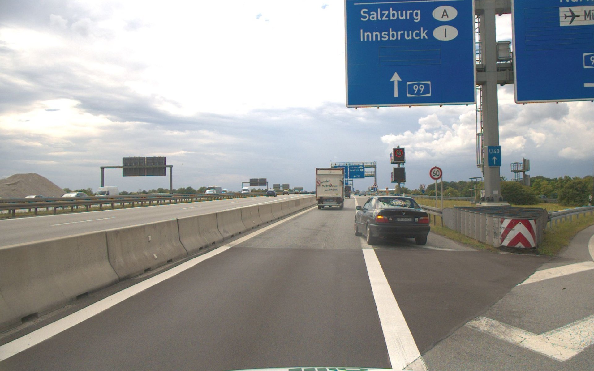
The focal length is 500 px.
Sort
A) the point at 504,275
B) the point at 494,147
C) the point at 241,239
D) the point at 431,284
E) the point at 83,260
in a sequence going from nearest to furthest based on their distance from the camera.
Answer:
the point at 83,260 < the point at 431,284 < the point at 504,275 < the point at 241,239 < the point at 494,147

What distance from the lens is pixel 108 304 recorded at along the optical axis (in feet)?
21.7

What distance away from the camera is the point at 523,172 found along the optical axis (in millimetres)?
76995

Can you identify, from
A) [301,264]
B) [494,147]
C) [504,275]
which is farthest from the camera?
[494,147]

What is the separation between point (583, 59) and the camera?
21.9m

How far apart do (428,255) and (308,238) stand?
15.7ft

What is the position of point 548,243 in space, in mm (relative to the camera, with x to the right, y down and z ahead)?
(6863, 1622, 13902)

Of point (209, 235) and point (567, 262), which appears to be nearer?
point (567, 262)

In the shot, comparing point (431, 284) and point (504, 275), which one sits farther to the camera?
point (504, 275)

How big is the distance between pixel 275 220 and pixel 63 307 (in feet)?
62.6

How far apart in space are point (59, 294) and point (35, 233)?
12636mm

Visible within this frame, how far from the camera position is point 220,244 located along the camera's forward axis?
14045 mm

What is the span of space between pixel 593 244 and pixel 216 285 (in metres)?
12.3

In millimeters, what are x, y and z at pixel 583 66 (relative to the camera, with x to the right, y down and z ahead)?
(12327, -4854, 21879)

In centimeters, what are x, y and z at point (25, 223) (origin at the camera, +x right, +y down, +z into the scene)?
(-1249, 177, 2258)

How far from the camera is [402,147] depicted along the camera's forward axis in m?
61.2

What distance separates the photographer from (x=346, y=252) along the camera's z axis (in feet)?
40.3

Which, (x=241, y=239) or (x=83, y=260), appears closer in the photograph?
(x=83, y=260)

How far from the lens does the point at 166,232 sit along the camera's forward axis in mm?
10733

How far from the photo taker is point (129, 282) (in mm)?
8136

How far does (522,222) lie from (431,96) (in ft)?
35.9

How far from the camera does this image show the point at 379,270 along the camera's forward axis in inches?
374

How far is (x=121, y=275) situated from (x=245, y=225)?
1052 centimetres
